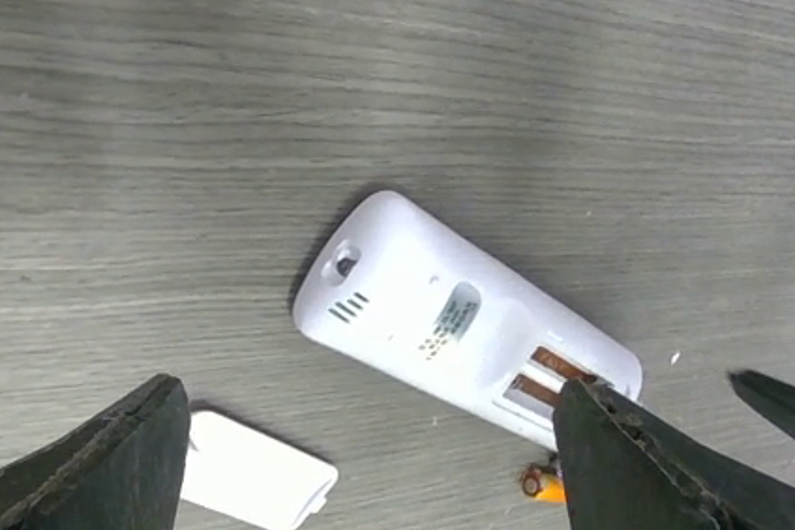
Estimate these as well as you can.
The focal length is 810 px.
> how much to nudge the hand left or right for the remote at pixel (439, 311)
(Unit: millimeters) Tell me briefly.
14 millimeters right, approximately.
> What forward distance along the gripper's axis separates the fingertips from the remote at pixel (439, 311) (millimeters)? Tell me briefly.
57 millimeters along the approach axis.
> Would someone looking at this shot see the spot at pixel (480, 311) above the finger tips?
Yes.
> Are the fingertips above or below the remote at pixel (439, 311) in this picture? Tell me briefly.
In the picture, the fingertips are below the remote at pixel (439, 311).
